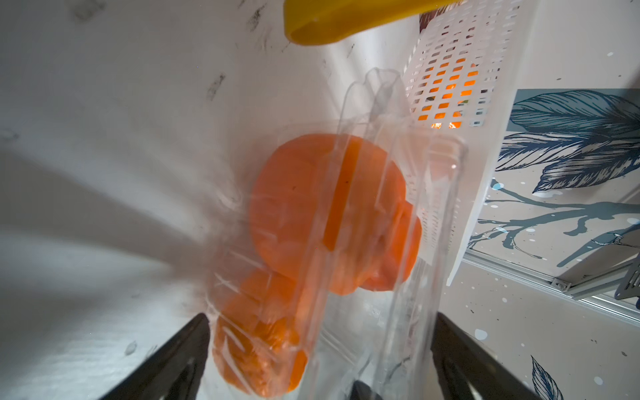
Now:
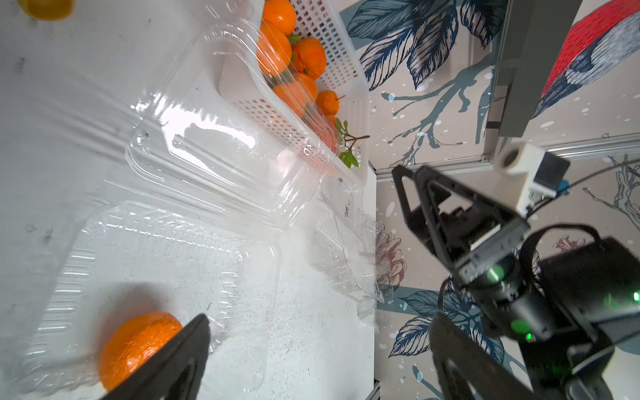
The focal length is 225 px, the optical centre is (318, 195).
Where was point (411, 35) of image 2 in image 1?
[576, 146]
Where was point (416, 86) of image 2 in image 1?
[536, 190]
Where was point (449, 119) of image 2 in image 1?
[546, 233]
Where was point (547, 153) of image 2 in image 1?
moved
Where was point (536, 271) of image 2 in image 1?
moved
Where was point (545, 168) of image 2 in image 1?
moved
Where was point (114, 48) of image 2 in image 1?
[313, 74]
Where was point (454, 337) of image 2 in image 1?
on the gripper
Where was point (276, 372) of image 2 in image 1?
out of view
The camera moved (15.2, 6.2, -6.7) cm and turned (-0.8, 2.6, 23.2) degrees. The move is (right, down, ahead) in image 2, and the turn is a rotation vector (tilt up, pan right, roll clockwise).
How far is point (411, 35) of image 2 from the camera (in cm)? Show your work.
Match in image 1: (576, 146)
Lens distortion: small, but non-square pixels can throw off triangulation
Estimated depth ~ 44.3 cm
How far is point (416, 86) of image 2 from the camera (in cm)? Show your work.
Match in image 1: (536, 190)
Lens distortion: small, but non-square pixels can throw off triangulation
Estimated depth ~ 55.8 cm
